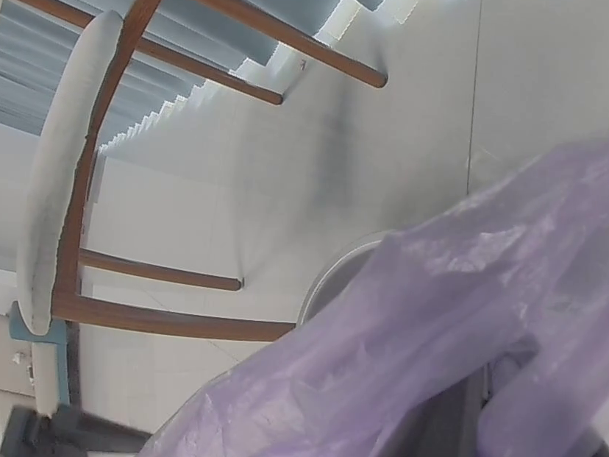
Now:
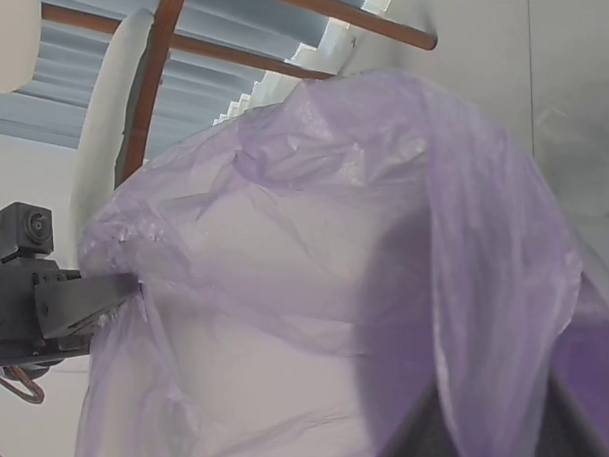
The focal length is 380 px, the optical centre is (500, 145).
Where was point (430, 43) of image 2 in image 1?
[380, 81]
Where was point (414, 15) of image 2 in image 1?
[366, 50]
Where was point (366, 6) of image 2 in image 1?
[320, 35]
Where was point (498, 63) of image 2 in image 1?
[442, 111]
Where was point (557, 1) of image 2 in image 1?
[503, 61]
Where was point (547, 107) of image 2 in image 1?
[484, 157]
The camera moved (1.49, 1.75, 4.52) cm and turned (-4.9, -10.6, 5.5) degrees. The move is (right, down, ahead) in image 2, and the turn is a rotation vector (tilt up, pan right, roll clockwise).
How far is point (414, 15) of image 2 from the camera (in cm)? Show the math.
In image 1: (366, 50)
Lens distortion: too large to triangulate
Depth ~ 68.4 cm
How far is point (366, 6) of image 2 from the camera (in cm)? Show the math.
In image 1: (320, 35)
Lens distortion: too large to triangulate
Depth ~ 77.0 cm
